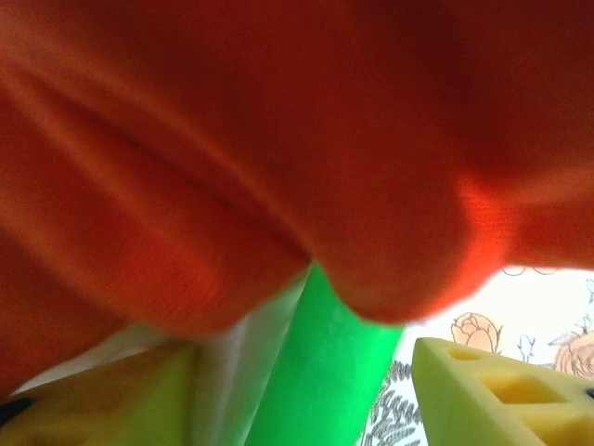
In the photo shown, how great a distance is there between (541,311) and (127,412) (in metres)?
0.137

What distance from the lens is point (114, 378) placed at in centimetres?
7.3

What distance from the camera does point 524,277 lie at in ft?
0.436

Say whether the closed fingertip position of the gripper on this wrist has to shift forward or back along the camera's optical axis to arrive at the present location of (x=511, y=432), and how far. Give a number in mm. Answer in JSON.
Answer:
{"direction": "back", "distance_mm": 40}

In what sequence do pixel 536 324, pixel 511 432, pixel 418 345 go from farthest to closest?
pixel 536 324, pixel 418 345, pixel 511 432

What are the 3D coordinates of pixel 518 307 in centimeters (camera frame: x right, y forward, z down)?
(8.1, 13.3, 3.1)

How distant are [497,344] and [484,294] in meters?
0.019

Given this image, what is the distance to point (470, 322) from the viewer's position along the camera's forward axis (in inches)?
5.45

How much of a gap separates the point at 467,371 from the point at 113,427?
65mm

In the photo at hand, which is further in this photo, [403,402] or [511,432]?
[403,402]

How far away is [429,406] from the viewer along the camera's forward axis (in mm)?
85

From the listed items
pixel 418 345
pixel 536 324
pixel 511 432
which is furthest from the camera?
pixel 536 324

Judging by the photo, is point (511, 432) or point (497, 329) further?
point (497, 329)

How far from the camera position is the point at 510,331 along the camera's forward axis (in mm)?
134

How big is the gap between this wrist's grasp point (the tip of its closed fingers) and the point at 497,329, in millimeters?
84

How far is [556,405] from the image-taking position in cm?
6.0

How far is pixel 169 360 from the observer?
0.080m

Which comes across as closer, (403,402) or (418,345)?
(418,345)

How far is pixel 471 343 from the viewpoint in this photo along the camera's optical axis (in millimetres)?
138

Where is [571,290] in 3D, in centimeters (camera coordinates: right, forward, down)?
(9.7, 12.8, 2.4)

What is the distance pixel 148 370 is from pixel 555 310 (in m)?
0.136

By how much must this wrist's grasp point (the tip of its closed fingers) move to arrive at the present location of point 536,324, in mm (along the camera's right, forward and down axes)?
(85, 38, 3)

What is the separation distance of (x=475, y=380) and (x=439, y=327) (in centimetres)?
7.8

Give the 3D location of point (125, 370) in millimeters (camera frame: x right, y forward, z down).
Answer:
(-37, 75, 31)

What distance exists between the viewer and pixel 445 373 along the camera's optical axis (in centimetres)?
7.5
